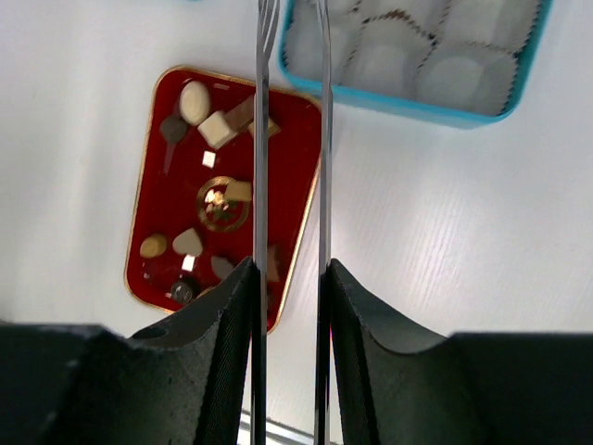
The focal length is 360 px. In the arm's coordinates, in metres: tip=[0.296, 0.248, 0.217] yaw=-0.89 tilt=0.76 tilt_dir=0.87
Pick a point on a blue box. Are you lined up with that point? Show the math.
Blue box: pixel (410, 108)
Where the gripper would land if it went straight down: (331, 215)
Error right in the image ~ 0.063 m
Error up in the image ~ 0.087 m
Image right, in the arm's axes = (cos(yaw), sin(yaw)) = (cos(-0.89), sin(-0.89)) = (0.629, -0.777)
Image up, in the arm's axes = (-sin(yaw), cos(yaw)) = (0.777, 0.629)
Move = error right * image right + error up * image up = 0.063 * (0.629, -0.777) + 0.087 * (0.777, 0.629) = (0.107, 0.006) m
Goal = tip + move = (0.296, 0.248) + (0.107, 0.006) = (0.403, 0.254) m
Length of the move = sqrt(0.107**2 + 0.006**2) = 0.107 m
Lined up (within 0.02 m)? 0.107 >= 0.02, so no
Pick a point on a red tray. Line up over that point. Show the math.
Red tray: pixel (168, 198)
Where the gripper would land if it went straight down: (331, 215)
Error right in the image ~ -0.165 m
Error up in the image ~ 0.013 m
Image right, in the arm's axes = (cos(yaw), sin(yaw)) = (cos(-0.89), sin(-0.89)) = (0.629, -0.777)
Image up, in the arm's axes = (-sin(yaw), cos(yaw)) = (0.777, 0.629)
Move = error right * image right + error up * image up = -0.165 * (0.629, -0.777) + 0.013 * (0.777, 0.629) = (-0.094, 0.136) m
Goal = tip + move = (0.296, 0.248) + (-0.094, 0.136) = (0.202, 0.384) m
Length of the move = sqrt((-0.094)**2 + 0.136**2) = 0.165 m
Lined up before the move (within 0.02 m)? 0.165 >= 0.02, so no
